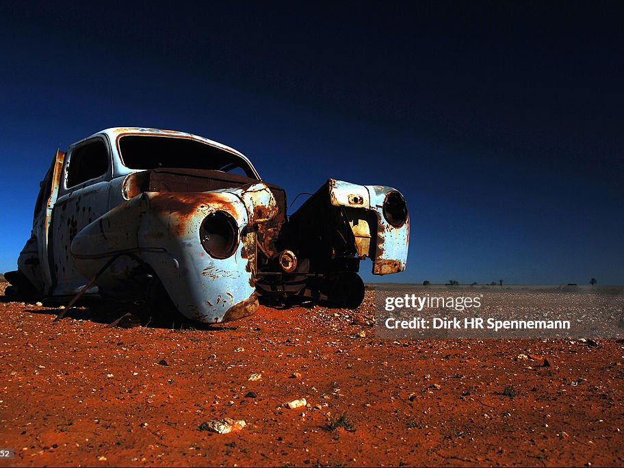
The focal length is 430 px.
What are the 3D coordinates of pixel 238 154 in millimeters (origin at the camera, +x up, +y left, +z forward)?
(1363, 1259, 7328)

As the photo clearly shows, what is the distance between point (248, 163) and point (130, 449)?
6003 mm

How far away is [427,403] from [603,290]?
46.9ft

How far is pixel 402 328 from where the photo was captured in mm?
5786

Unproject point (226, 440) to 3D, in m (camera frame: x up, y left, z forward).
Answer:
(-0.95, 0.40, 1.97)

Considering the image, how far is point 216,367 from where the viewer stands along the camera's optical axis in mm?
3192

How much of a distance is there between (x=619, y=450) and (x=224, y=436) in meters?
1.92

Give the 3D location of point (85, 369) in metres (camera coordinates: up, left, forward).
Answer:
(-0.94, 1.57, 2.96)

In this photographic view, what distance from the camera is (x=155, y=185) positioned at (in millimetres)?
5031

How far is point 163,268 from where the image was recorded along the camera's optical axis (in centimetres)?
425

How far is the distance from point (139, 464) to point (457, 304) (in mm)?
8664

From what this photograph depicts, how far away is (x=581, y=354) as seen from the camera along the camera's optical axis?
4308 mm

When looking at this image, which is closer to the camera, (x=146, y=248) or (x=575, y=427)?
(x=575, y=427)

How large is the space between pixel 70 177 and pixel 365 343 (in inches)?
215

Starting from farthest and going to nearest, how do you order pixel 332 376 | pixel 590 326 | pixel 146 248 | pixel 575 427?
pixel 590 326 → pixel 146 248 → pixel 332 376 → pixel 575 427

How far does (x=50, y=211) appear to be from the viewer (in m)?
6.86

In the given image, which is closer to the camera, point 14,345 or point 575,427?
point 575,427

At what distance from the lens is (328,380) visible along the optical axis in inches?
121

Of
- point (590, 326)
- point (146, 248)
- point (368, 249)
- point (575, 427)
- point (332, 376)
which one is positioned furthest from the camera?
point (590, 326)

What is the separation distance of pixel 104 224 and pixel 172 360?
233cm

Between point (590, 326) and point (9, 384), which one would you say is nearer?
point (9, 384)

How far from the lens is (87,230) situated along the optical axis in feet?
17.1

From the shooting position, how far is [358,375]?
127 inches
